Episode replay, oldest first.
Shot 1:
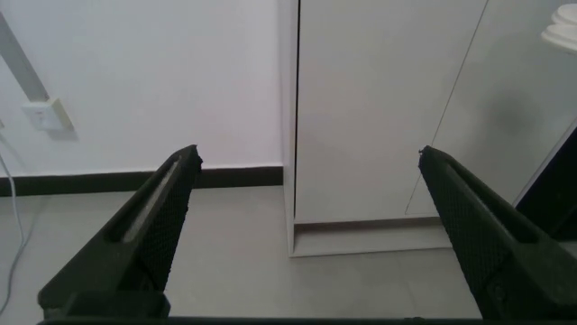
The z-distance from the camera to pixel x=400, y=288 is 59.1 centimetres.
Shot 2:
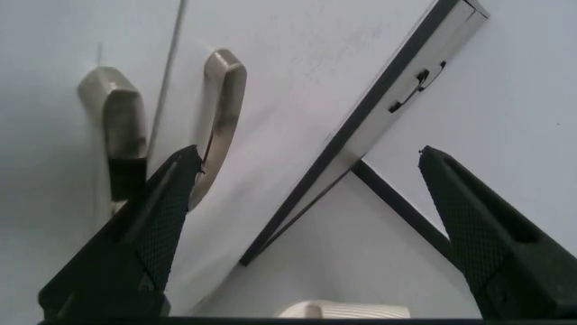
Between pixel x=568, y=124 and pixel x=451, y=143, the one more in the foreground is pixel x=568, y=124.
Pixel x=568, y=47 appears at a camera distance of 62.1 centimetres.
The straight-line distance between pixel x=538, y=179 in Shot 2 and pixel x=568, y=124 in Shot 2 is 14.5 centimetres.
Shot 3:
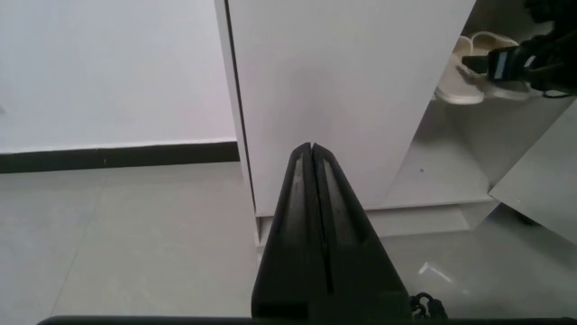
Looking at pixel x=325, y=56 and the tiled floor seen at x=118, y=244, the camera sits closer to pixel x=325, y=56.
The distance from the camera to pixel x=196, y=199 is 63.0 centimetres.
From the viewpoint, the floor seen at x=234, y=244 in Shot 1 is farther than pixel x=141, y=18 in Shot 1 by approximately 12.7 centimetres.
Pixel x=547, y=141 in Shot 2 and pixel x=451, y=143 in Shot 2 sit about 20.7 centimetres from each other.
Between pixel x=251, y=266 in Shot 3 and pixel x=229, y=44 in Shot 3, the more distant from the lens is pixel x=251, y=266 in Shot 3.
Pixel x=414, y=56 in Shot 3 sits 27.9 centimetres from the camera.
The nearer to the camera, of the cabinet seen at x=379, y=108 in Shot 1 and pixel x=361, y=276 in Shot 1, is the cabinet seen at x=379, y=108 in Shot 1.
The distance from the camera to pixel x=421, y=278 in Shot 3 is 54.5 centimetres.
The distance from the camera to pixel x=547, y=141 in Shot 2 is 69.2 centimetres.
